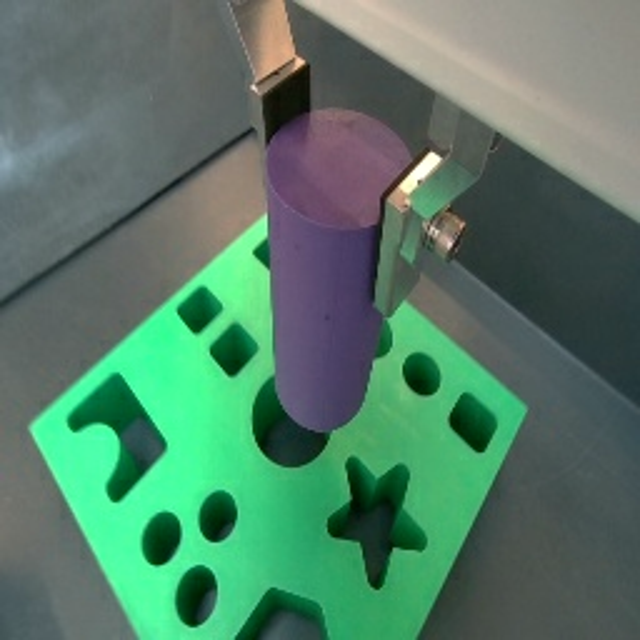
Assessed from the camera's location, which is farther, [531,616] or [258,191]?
[258,191]

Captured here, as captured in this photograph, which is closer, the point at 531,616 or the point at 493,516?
the point at 531,616

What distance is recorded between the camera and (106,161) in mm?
388

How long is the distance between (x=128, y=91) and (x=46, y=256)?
15.0 centimetres

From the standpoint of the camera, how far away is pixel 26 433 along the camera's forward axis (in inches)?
11.46

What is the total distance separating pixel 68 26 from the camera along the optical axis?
0.369 m

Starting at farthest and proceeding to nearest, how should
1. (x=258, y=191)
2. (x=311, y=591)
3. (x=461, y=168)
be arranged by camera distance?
(x=258, y=191) → (x=311, y=591) → (x=461, y=168)

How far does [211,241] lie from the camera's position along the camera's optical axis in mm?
388

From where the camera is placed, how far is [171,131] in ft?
1.390

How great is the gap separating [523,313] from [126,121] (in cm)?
41.4

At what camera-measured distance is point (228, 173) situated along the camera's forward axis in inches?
17.23

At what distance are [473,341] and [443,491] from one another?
0.142 metres

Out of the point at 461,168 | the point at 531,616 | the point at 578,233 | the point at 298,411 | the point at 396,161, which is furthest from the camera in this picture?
the point at 578,233

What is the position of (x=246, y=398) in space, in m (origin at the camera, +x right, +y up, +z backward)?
(-0.044, -0.039, -0.256)

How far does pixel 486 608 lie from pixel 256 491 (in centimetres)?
15.8

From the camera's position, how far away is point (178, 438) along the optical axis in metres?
0.242

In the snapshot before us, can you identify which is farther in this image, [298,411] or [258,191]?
[258,191]

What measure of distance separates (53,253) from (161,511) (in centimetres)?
24.8

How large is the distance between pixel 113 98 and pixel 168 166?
69mm

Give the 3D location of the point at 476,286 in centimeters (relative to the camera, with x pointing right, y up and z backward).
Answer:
(15.6, 2.4, -37.0)

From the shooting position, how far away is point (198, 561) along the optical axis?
210 millimetres

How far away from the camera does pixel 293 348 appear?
0.156m

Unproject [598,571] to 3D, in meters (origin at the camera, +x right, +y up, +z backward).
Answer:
(0.191, -0.126, -0.258)
